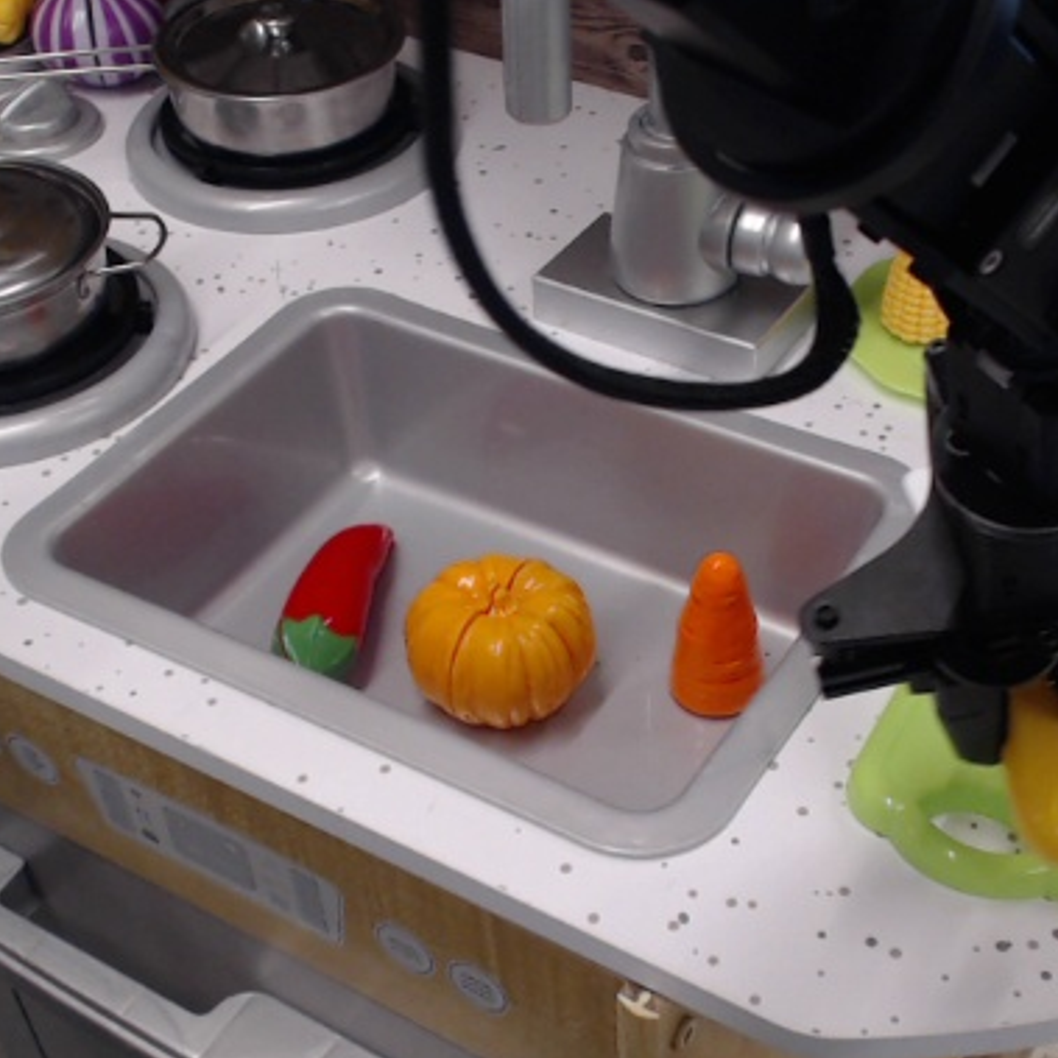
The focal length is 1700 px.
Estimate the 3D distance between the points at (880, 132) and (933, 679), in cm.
19.6
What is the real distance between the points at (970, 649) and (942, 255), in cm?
15.1
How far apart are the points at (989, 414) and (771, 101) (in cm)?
12.1
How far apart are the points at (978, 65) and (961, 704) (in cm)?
20.5
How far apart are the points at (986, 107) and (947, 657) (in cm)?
16.7
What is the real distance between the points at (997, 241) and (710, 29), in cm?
7.6
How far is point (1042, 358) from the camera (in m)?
0.30
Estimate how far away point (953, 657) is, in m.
0.38
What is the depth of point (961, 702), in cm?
39.0
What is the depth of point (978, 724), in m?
0.40
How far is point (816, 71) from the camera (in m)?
0.20
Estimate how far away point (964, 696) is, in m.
0.39
